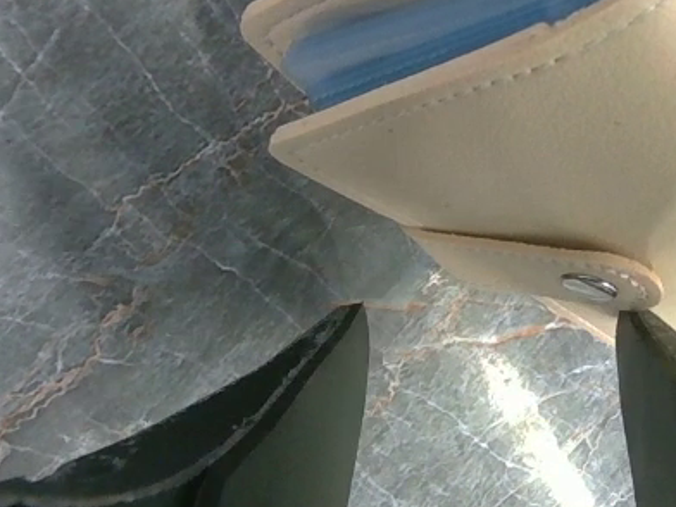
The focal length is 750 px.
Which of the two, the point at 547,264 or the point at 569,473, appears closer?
the point at 547,264

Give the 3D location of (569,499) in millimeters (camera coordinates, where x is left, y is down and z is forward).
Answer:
(-64, 68, 199)

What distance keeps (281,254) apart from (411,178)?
4.8 centimetres

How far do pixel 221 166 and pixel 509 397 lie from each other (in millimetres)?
89

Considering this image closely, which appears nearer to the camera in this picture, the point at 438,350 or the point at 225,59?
the point at 225,59

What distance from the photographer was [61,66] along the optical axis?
13.0cm

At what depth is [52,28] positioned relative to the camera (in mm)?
128

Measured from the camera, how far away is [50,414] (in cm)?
14.8

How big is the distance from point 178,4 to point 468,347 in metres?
0.094

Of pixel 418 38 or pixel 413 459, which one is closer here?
pixel 418 38

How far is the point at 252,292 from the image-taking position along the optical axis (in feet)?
0.499

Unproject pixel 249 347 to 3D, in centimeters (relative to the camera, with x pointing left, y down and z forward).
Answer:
(1.6, 1.8, 15.5)

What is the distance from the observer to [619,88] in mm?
80

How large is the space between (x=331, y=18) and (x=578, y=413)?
12.9 centimetres

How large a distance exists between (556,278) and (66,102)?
8.5 centimetres

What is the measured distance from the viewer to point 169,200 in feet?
0.465

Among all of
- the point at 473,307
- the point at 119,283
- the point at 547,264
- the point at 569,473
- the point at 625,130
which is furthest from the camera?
the point at 569,473

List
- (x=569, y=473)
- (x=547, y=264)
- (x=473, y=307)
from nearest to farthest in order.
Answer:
(x=547, y=264), (x=473, y=307), (x=569, y=473)

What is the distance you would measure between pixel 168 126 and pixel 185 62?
0.037 feet

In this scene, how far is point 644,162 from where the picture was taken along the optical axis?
3.57 inches

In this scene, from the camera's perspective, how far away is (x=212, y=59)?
136 mm

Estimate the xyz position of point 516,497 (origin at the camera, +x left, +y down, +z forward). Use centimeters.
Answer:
(-4.7, 6.4, 19.2)

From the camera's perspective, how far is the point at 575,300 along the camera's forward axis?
133 mm
